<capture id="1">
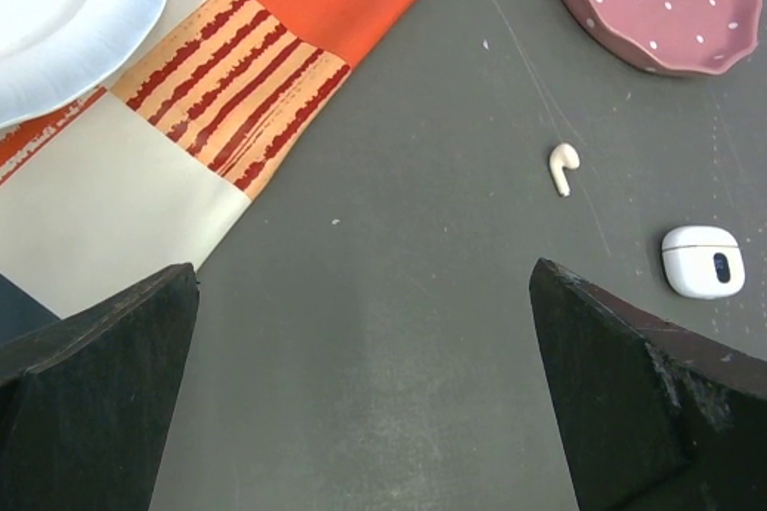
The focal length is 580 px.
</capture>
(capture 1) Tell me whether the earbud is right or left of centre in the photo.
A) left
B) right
B)

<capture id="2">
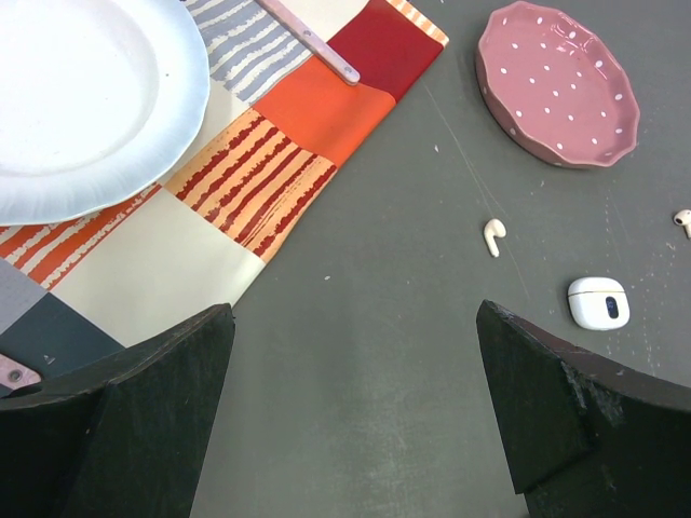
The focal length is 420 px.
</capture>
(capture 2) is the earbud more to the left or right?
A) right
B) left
A)

